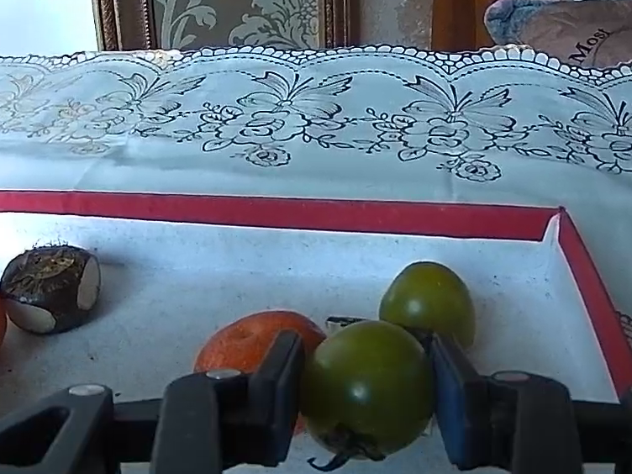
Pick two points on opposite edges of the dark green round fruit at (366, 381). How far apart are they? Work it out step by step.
Real size ≈ 3.0 cm
Opposite edges: (364, 320), (370, 459)
Size in the image = √((370 - 364)² + (459 - 320)²) = 139 px
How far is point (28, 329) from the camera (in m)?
0.22
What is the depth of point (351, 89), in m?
0.46
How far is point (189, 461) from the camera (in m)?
0.07
